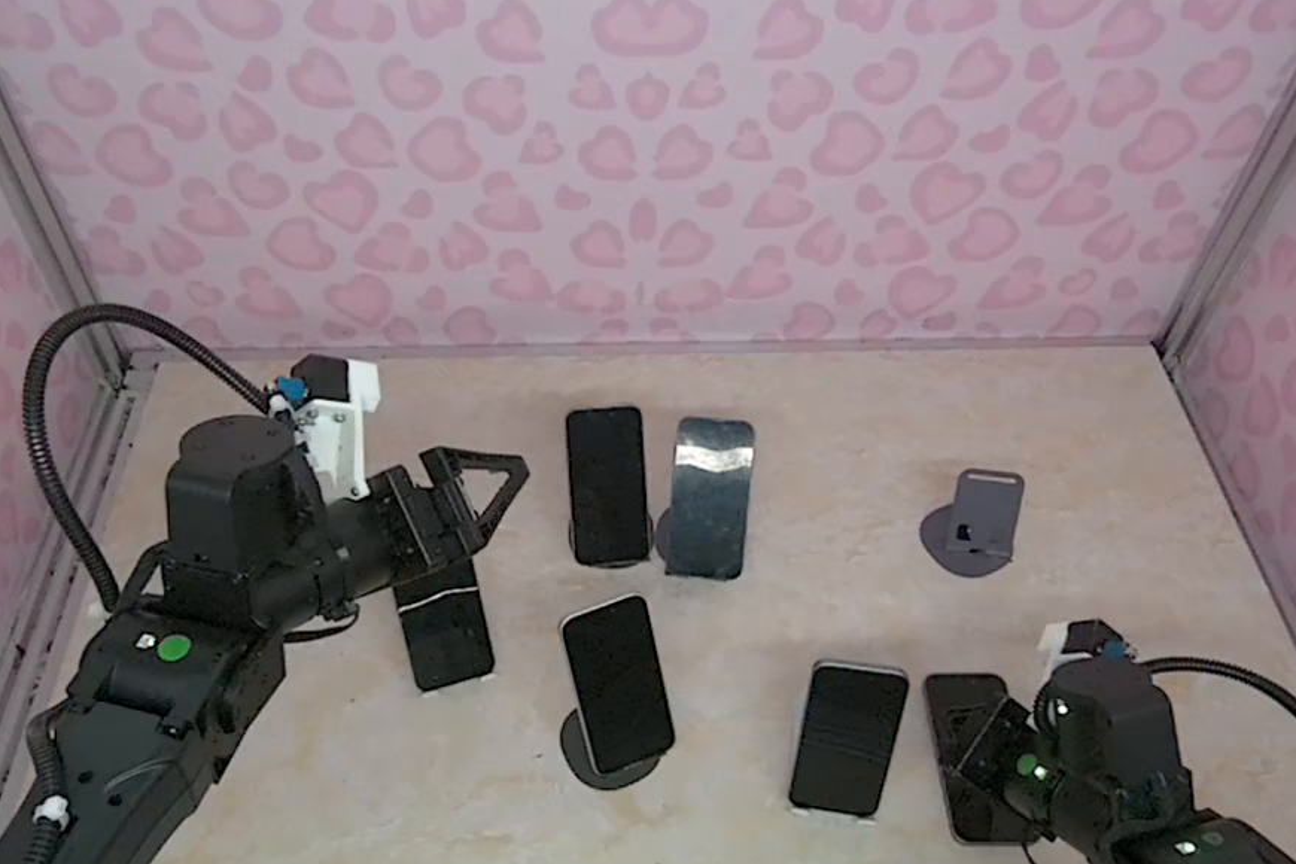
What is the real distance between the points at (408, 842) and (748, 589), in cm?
37.6
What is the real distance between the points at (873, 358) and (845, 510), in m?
0.223
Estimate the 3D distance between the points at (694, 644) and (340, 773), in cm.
32.6
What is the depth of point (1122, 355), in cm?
124.2
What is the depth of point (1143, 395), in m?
1.208
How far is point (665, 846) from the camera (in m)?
0.887
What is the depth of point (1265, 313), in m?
1.122
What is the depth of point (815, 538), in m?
1.079
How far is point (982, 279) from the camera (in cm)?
120.8
